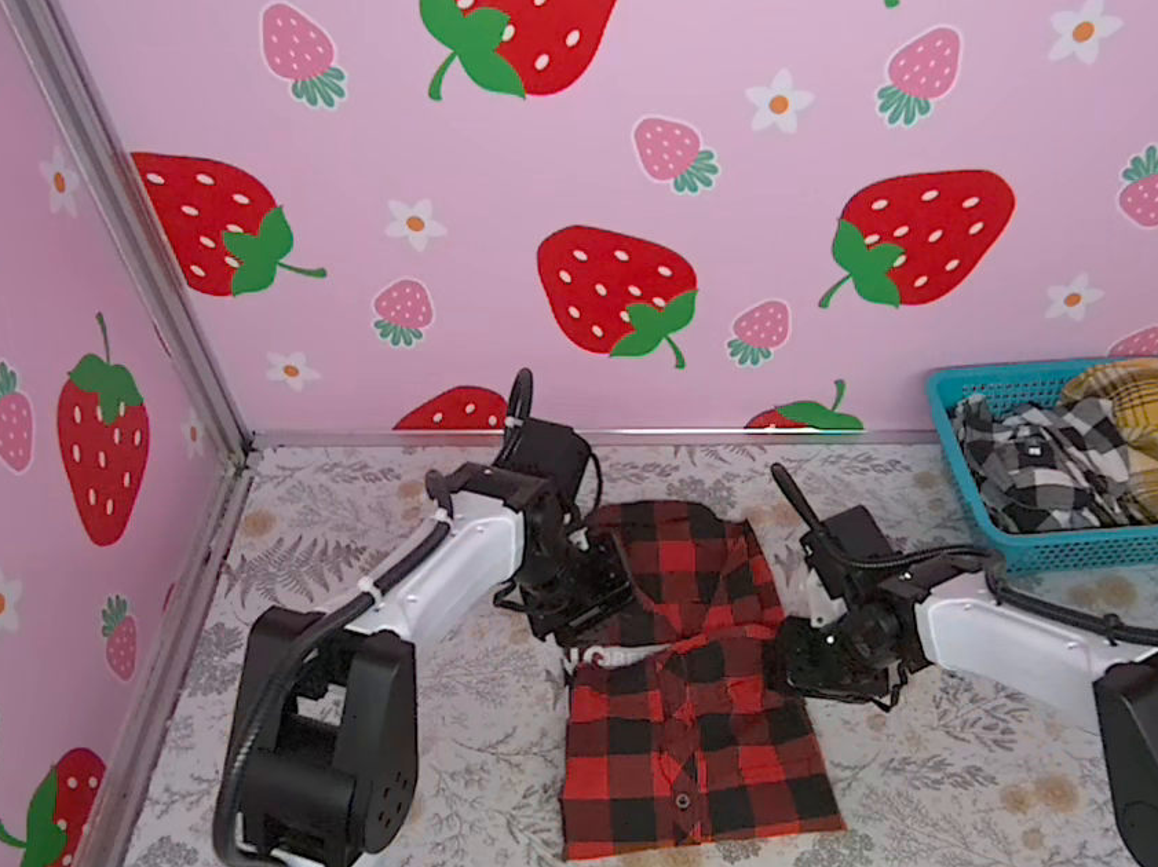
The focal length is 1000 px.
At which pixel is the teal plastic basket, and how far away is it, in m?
(1074, 461), 1.082 m
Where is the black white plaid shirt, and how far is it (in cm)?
(1063, 467), 107.5 cm
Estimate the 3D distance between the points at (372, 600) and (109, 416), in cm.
60.4
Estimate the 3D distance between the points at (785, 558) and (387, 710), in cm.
65.0
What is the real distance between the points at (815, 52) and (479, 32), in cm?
30.5
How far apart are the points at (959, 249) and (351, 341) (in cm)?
68.6
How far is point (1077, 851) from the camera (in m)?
0.909
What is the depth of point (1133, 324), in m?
1.161
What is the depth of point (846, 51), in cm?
92.0
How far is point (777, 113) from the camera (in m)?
0.957
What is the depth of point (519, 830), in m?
0.923
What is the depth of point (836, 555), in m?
0.798
